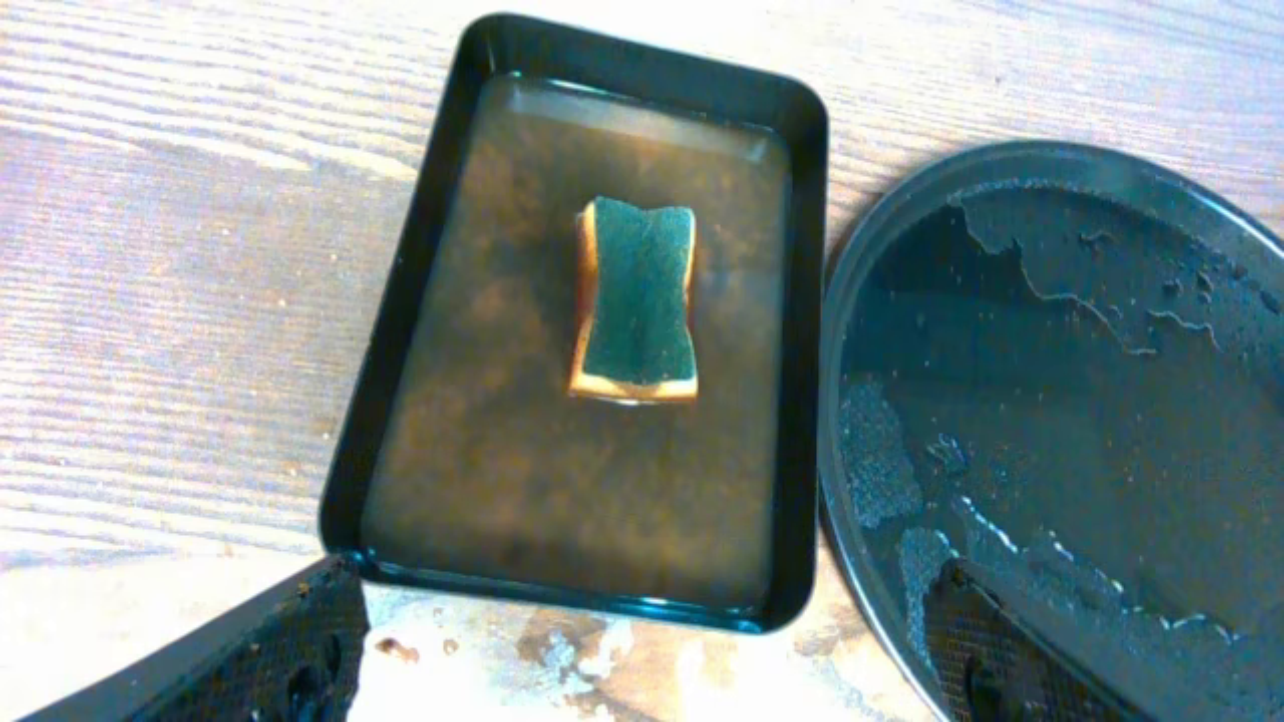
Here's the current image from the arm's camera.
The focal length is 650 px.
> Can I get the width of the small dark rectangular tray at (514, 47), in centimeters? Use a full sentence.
For the small dark rectangular tray at (514, 47), the width is 18.7 centimeters.
